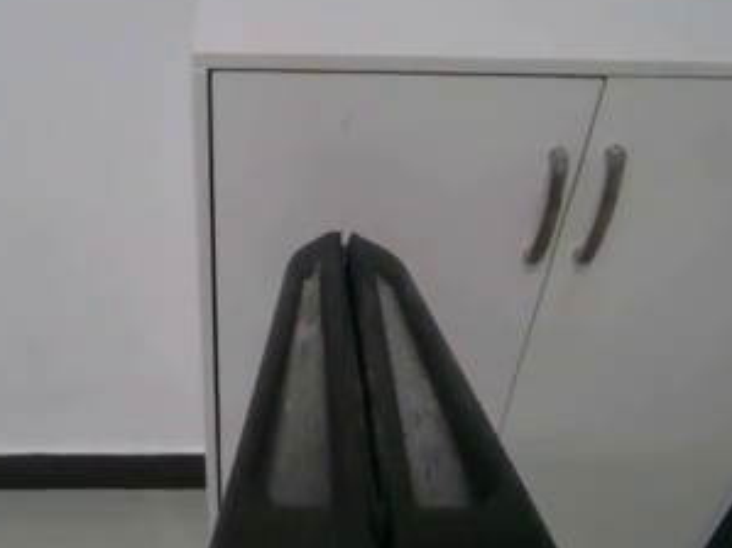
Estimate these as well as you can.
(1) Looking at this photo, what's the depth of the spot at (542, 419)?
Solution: about 67.1 cm
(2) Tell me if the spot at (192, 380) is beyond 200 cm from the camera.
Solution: no
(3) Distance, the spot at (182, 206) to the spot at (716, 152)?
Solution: about 47.9 cm
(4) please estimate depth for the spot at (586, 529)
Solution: about 78.0 cm
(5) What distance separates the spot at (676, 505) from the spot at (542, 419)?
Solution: about 19.9 cm
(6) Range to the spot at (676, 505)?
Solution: about 77.0 cm
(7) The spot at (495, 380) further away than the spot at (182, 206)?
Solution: no
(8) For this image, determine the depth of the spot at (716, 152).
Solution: about 53.0 cm
